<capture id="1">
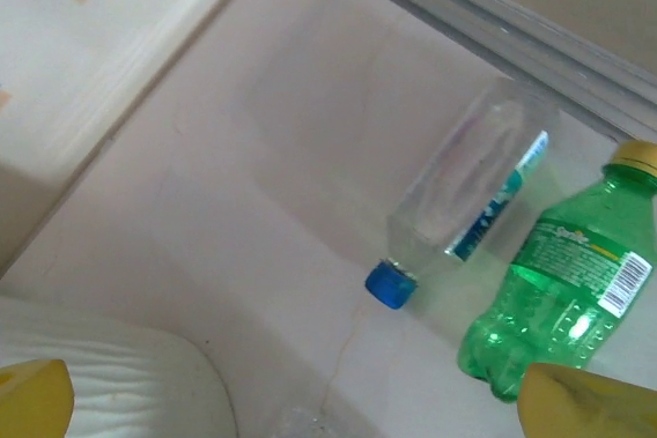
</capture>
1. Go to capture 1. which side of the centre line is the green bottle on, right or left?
right
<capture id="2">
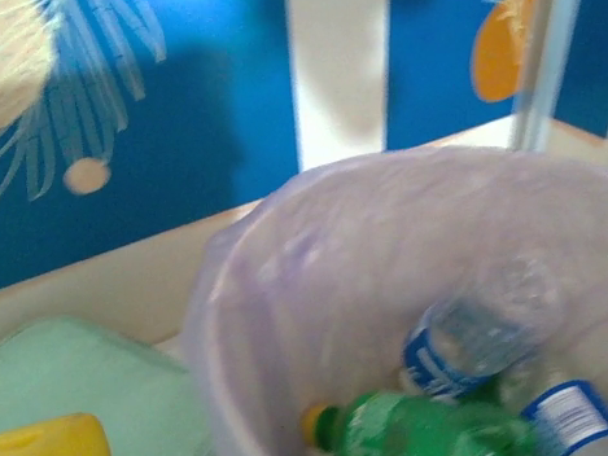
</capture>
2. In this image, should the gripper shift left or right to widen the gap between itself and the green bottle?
left
